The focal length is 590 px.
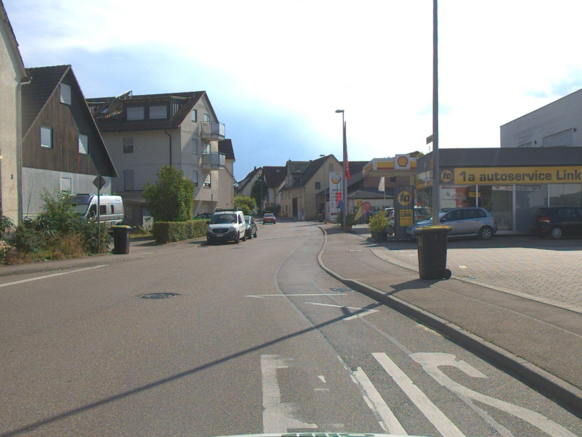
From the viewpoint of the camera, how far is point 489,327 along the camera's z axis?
7.13 metres

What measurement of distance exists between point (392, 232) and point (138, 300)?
2432cm

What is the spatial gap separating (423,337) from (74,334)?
4364 millimetres

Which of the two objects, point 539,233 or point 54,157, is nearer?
point 539,233

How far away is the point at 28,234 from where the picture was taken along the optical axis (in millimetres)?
18116

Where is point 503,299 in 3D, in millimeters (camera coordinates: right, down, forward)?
(3322, 1210, 9163)

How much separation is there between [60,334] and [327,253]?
573 inches

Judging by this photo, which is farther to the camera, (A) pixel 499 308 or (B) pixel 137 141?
(B) pixel 137 141

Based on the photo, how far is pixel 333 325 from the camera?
8.07 meters

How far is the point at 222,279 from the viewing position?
13684 millimetres

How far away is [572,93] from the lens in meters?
30.1

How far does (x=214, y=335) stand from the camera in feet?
24.3

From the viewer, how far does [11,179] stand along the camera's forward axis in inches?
864

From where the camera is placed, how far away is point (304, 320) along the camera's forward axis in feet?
27.5

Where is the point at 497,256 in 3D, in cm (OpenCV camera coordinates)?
(599, 104, 1698)

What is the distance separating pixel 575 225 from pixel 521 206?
2.78 m

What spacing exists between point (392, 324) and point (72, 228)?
54.3ft

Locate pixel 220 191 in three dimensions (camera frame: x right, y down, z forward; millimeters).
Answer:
(-8385, -3114, 70570)

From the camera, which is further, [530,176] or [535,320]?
[530,176]

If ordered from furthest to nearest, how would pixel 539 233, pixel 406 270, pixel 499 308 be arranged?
pixel 539 233
pixel 406 270
pixel 499 308

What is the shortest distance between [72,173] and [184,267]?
76.2 ft

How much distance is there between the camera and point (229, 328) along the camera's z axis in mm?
7888

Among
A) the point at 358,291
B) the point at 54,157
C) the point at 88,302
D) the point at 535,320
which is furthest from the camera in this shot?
the point at 54,157
